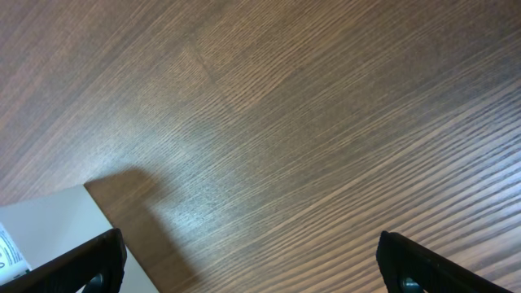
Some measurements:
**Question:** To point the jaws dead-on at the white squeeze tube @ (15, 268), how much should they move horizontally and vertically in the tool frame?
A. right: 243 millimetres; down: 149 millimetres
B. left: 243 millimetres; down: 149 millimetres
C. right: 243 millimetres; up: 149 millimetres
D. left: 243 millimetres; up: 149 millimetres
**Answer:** B

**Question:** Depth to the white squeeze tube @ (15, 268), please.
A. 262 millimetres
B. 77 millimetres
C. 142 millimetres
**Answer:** A

